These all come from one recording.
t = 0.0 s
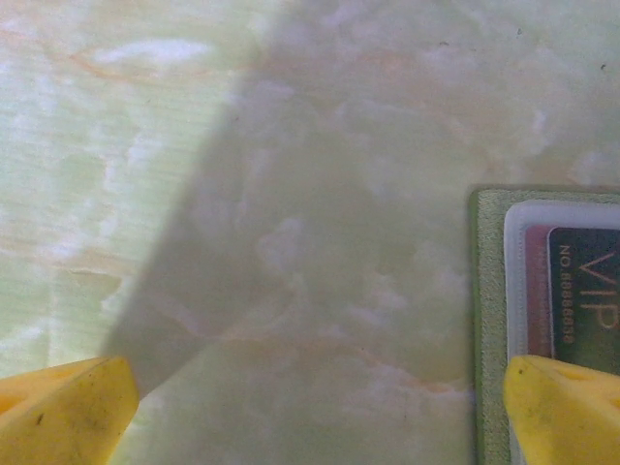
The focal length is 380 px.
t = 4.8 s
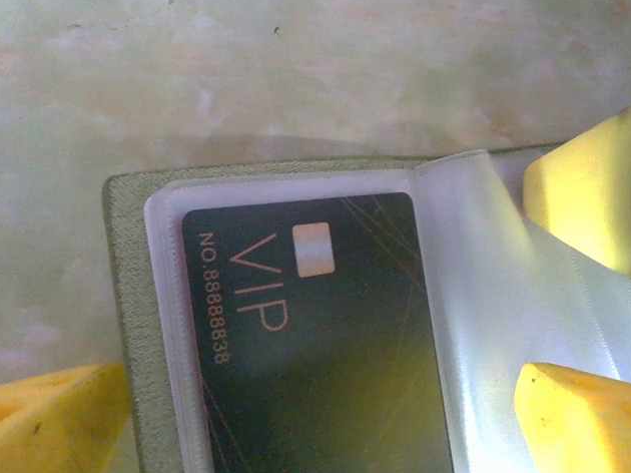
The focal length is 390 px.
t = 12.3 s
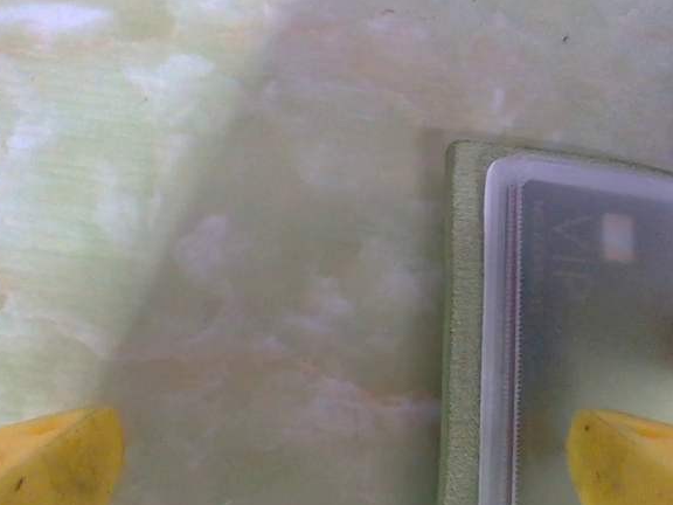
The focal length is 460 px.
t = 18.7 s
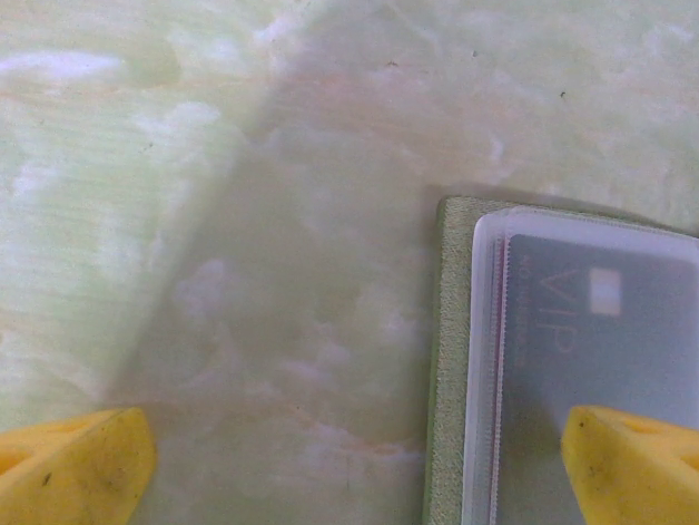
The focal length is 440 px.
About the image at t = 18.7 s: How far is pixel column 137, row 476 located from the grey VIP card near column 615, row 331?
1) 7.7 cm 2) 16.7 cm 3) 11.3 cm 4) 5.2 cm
3)
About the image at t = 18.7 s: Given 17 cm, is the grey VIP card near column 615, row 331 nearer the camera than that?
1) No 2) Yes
2)
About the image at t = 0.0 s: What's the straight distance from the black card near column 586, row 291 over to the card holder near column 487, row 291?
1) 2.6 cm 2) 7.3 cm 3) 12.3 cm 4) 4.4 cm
1)
